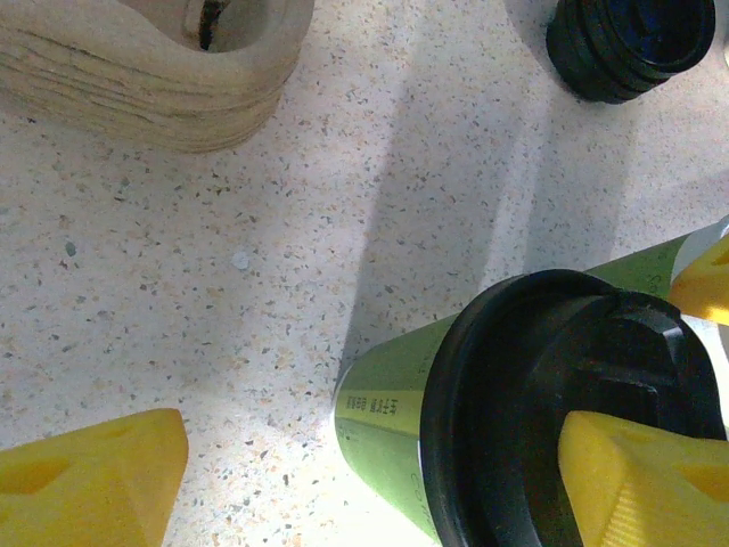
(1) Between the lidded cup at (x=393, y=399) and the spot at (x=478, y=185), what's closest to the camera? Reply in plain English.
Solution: Weighing the lidded cup at (x=393, y=399) against the spot at (x=478, y=185) for camera distance, the nearer is the lidded cup at (x=393, y=399).
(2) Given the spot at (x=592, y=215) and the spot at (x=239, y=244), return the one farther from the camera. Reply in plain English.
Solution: Checking the spot at (x=592, y=215) against the spot at (x=239, y=244), the farther from the camera turns out to be the spot at (x=592, y=215).
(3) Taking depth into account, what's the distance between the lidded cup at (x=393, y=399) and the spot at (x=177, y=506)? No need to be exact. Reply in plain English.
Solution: A straight line from the lidded cup at (x=393, y=399) to the spot at (x=177, y=506) would be 4 inches long.
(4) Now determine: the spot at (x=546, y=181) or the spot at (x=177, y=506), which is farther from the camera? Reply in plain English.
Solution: As for the spot at (x=546, y=181) and the spot at (x=177, y=506), the farther away is the spot at (x=546, y=181).
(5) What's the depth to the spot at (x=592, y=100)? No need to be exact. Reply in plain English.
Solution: The distance from the camera to the spot at (x=592, y=100) is 13 inches.
